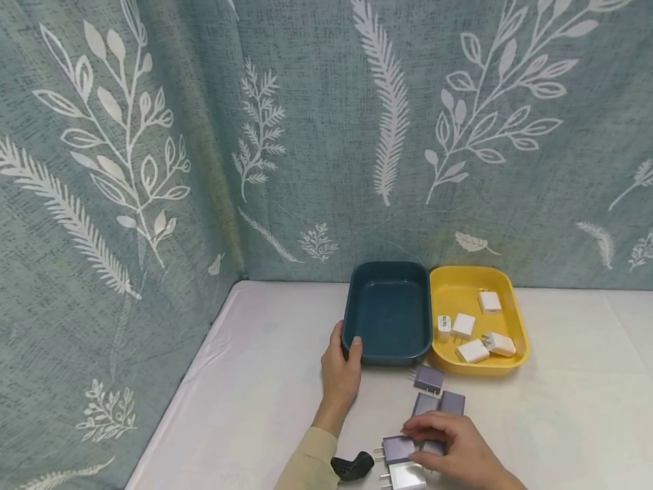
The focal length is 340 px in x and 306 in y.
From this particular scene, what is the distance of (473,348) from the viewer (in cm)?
58.2

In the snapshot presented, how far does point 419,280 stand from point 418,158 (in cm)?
32.7

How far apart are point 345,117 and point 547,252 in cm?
46.3

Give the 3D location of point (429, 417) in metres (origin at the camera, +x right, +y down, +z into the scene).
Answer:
(0.142, 0.265, 0.453)

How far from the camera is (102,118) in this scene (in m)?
0.417

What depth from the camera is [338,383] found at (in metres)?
0.539

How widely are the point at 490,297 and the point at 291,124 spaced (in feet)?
1.733

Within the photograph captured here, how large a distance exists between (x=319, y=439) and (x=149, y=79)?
1.863 ft

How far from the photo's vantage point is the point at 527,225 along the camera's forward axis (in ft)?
1.822

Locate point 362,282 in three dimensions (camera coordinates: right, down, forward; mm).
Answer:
(79, 93, 742)

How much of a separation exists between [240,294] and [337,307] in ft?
0.724

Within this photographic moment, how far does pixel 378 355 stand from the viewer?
0.617m

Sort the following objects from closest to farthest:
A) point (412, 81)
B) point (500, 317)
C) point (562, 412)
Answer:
point (412, 81) → point (562, 412) → point (500, 317)

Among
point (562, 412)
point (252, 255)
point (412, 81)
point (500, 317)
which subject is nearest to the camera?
point (412, 81)

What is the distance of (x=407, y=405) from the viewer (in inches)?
21.27

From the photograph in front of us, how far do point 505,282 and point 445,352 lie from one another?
0.200 m

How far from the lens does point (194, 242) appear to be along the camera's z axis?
57.3 cm

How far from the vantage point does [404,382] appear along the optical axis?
0.570 m

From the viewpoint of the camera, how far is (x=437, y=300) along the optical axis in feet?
2.294

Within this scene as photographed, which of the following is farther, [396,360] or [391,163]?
[396,360]

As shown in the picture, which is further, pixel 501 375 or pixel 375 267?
pixel 375 267

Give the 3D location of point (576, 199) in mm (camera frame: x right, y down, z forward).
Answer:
(390, -79, 486)

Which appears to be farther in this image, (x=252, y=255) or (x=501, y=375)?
(x=252, y=255)
